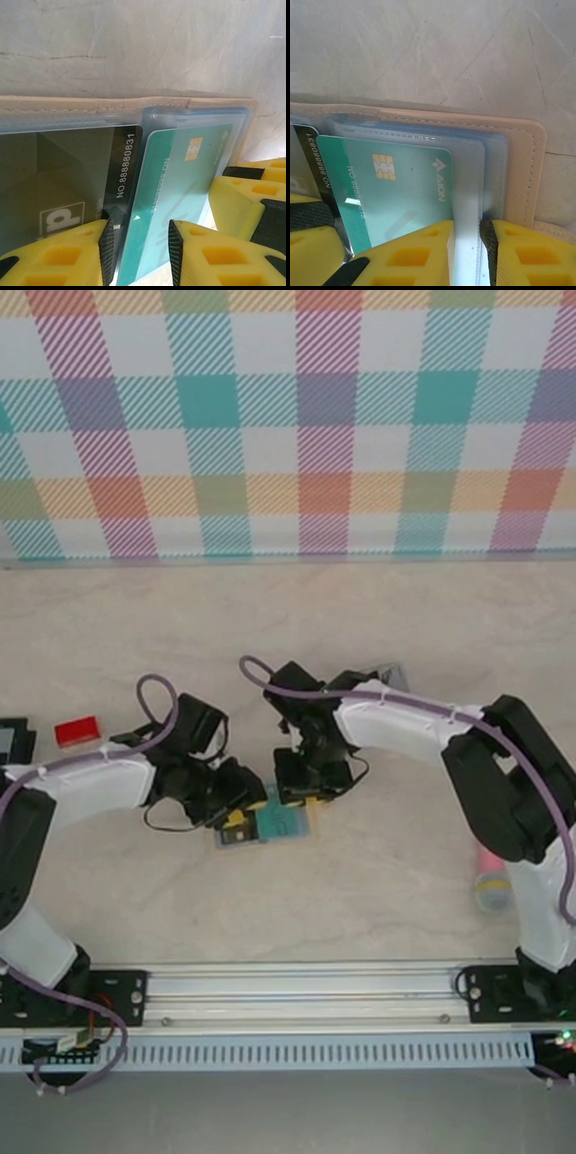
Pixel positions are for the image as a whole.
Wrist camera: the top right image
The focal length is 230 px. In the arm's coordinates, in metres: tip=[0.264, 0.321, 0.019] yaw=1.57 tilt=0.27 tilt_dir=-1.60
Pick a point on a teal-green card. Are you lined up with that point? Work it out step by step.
Teal-green card: at (400, 190)
Where the gripper would land: (472, 232)
Offset right in the picture ≈ -0.027 m
Offset up in the picture ≈ 0.017 m
Picture right, in the arm's axes = (cos(yaw), sin(yaw)) = (cos(1.57), sin(1.57)) = (0.001, 1.000)
Picture up, in the arm's axes = (-sin(yaw), cos(yaw)) = (-1.000, 0.001)
Move = offset right × picture right + offset up × picture up = -0.027 × (0.001, 1.000) + 0.017 × (-1.000, 0.001) = (-0.017, -0.027) m
Target = tip + move = (0.264, 0.321) + (-0.017, -0.027) = (0.247, 0.294) m
Length of the move = √((-0.017)² + (-0.027)²) = 0.032 m
Lined up (within 0.02 m)? 0.032 ≥ 0.02, so no
